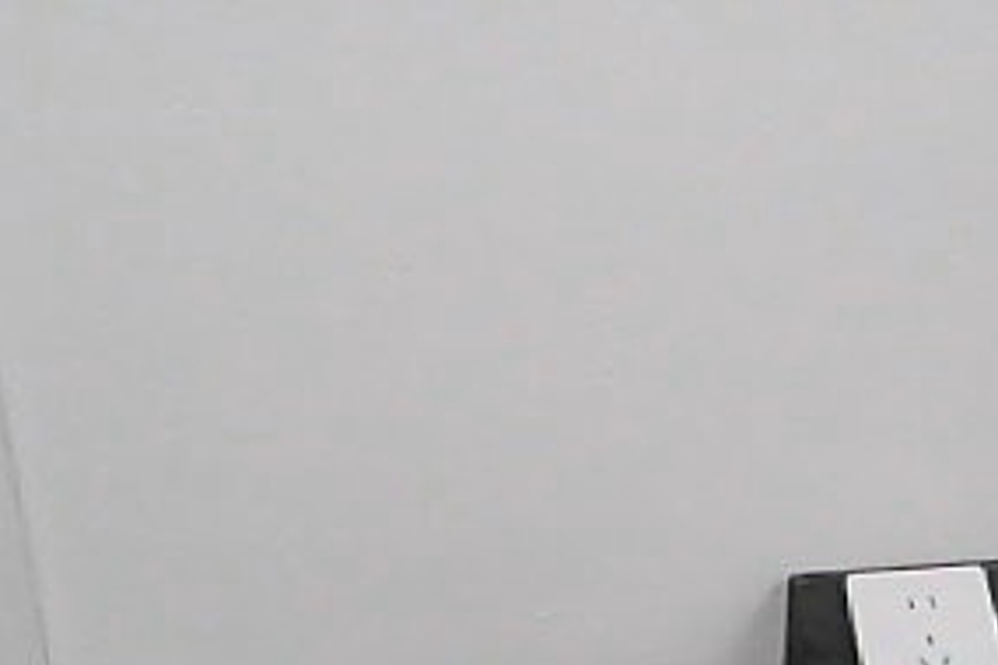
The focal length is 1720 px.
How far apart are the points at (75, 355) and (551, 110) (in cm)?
28.3
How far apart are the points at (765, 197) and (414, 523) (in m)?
0.27
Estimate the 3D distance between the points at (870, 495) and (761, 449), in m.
0.07
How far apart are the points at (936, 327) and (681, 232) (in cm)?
15.8
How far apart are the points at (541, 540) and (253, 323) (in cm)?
20.2
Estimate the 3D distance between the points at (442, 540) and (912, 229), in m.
0.32
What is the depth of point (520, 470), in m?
0.97
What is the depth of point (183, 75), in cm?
86.0
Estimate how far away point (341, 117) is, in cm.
87.6
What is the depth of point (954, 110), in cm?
92.8
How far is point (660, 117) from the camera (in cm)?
90.2
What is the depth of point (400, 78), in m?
0.88
